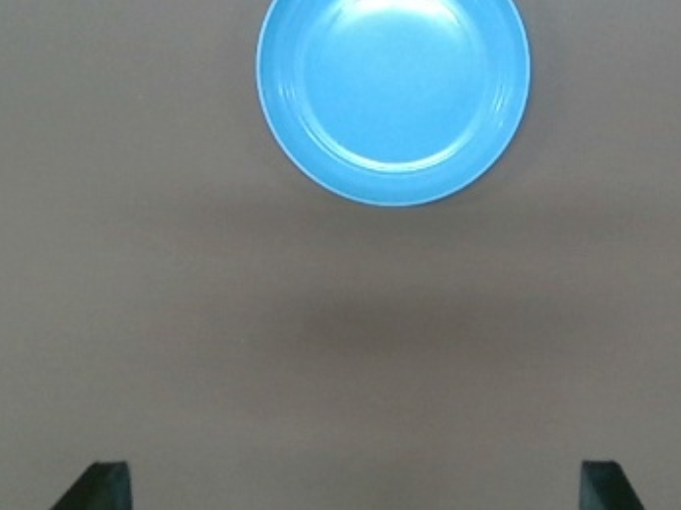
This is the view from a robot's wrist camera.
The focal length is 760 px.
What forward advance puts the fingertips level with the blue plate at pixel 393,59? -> The approach depth from the fingertips to the blue plate at pixel 393,59 is about 41.1 cm.
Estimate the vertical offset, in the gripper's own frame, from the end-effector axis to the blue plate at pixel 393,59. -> Viewed through the wrist-mounted camera, the blue plate at pixel 393,59 is displaced vertically from the gripper's boresight by 12.4 cm up.
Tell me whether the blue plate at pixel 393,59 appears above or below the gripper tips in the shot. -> The blue plate at pixel 393,59 appears above the gripper tips in the shot.
